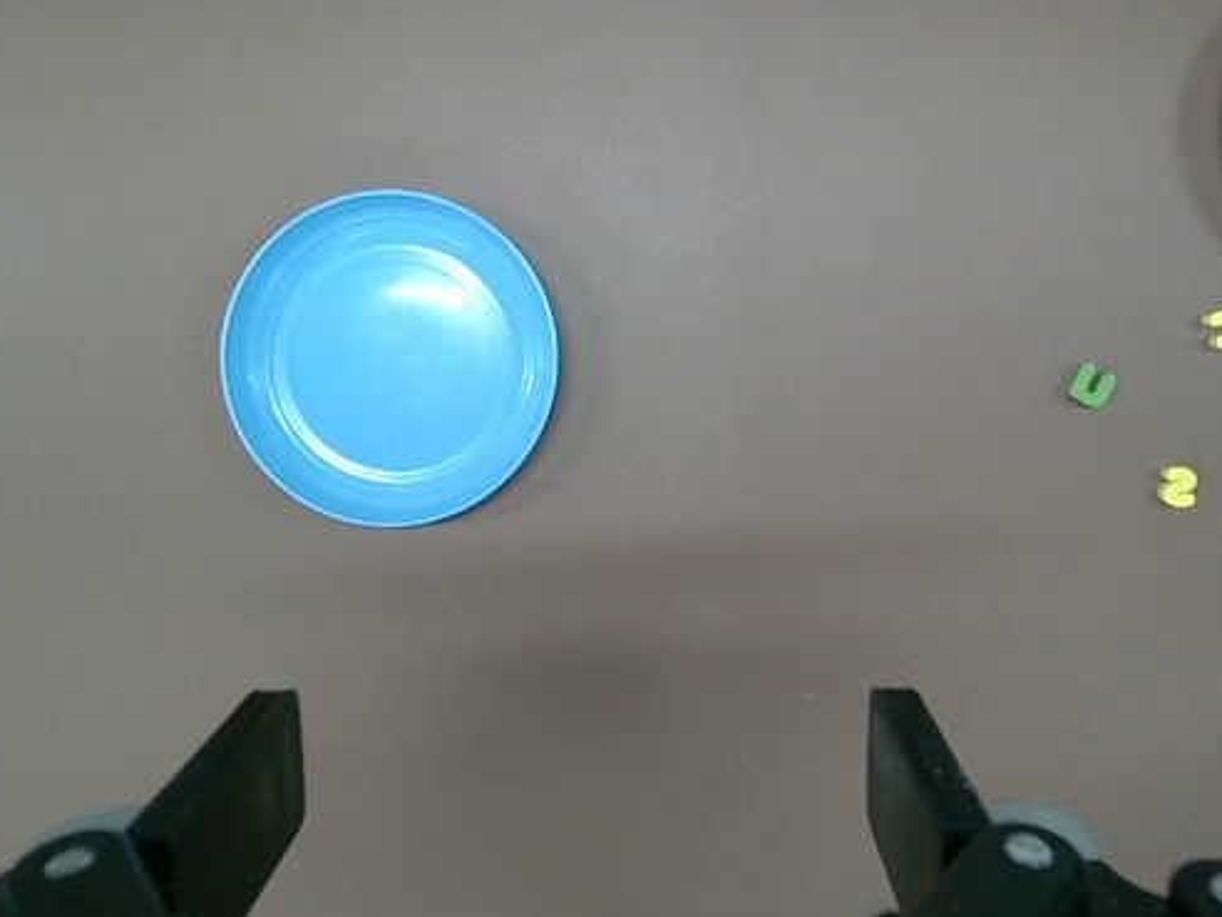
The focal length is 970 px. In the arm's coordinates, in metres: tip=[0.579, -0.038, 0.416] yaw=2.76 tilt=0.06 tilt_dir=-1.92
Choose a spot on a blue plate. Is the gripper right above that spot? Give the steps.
Blue plate: pixel (388, 334)
Where the gripper would land: (634, 427)
Gap right in the picture ≈ -0.147 m
Gap up in the picture ≈ 0.060 m
Picture right, in the arm's axes = (cos(yaw), sin(yaw)) = (cos(2.76), sin(2.76)) = (-0.928, 0.372)
Picture up, in the arm's axes = (-sin(yaw), cos(yaw)) = (-0.372, -0.928)
Move = gap right × picture right + gap up × picture up = -0.147 × (-0.928, 0.372) + 0.060 × (-0.372, -0.928) = (0.114, -0.110) m
New position = tip + move = (0.579, -0.038) + (0.114, -0.110) = (0.693, -0.148) m
Length of the move = √(0.114² + (-0.110)²) = 0.158 m
Lined up (within 0.02 m)? 0.158 ≥ 0.02, so no
